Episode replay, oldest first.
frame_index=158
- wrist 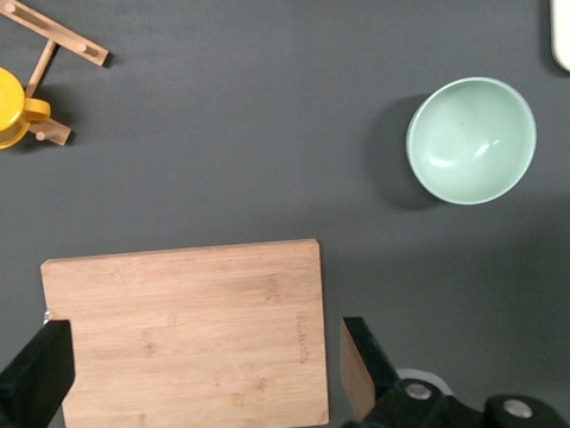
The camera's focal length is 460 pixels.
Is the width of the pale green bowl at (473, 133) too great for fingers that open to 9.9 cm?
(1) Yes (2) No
(1) Yes
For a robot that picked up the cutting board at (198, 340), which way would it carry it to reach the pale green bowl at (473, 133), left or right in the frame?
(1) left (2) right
(2) right
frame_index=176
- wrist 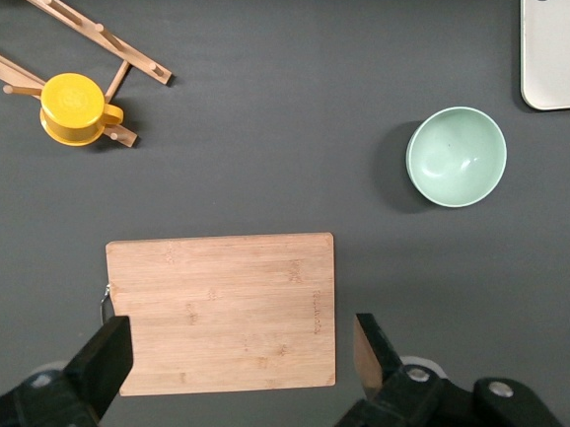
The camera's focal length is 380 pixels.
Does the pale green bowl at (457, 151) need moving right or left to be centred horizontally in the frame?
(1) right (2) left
(2) left
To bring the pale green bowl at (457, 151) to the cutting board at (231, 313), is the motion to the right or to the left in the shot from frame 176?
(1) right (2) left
(2) left
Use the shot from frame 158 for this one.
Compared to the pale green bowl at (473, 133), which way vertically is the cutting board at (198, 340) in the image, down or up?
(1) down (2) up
(1) down
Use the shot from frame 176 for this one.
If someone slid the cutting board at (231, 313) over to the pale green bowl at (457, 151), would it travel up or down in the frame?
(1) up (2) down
(1) up
